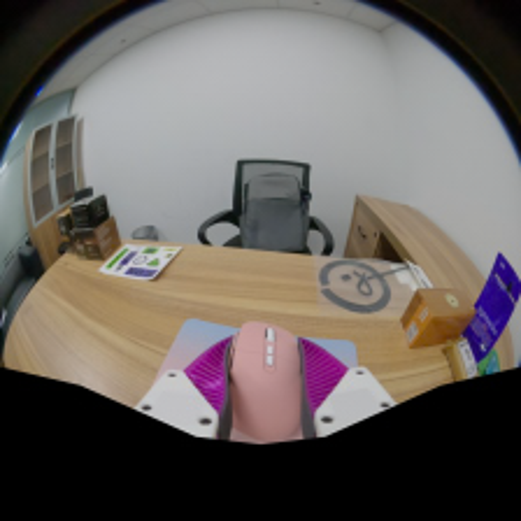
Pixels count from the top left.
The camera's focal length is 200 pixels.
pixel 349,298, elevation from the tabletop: 0.0 in.
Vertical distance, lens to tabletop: 9.8 in.
